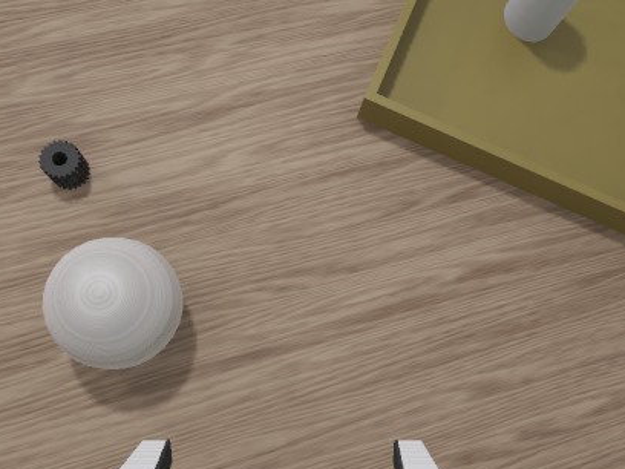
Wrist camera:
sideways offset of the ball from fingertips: Left 8.3 cm
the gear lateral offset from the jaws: Left 13.0 cm
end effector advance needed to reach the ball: 10.5 cm
